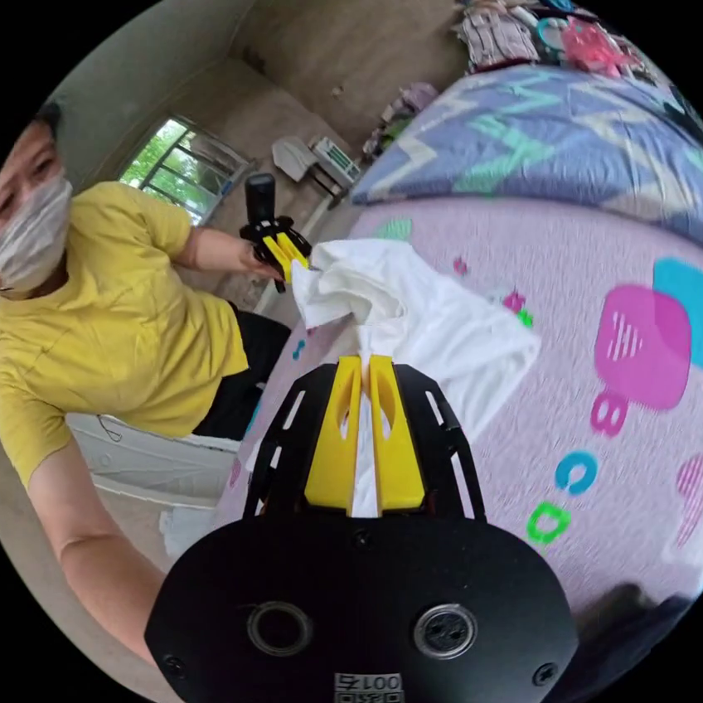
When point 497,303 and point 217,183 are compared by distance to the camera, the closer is point 497,303.
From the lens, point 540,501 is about 15.2 cm away.
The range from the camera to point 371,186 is 54.0 cm.
